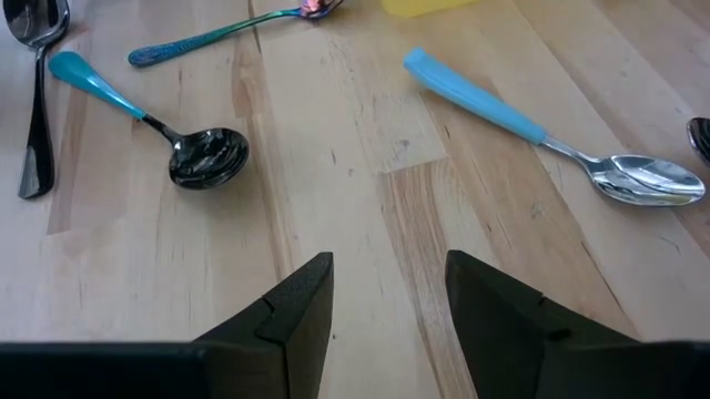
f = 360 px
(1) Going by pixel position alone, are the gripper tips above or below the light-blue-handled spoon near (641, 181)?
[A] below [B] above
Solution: A
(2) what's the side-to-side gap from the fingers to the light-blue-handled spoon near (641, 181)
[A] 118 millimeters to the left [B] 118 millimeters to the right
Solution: B
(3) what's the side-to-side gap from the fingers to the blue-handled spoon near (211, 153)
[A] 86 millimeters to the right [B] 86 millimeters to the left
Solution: B
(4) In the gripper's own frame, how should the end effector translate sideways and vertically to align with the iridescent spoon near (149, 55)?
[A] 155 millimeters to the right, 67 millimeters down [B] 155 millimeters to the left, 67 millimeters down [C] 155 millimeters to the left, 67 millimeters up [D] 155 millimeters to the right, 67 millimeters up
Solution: C
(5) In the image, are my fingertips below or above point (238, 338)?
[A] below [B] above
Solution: B
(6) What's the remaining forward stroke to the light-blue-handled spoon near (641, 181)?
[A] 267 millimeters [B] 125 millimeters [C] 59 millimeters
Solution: C
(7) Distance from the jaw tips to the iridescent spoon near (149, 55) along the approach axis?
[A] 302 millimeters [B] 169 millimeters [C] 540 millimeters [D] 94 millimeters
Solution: B
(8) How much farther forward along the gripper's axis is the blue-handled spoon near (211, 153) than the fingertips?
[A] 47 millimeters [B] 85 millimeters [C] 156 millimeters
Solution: B
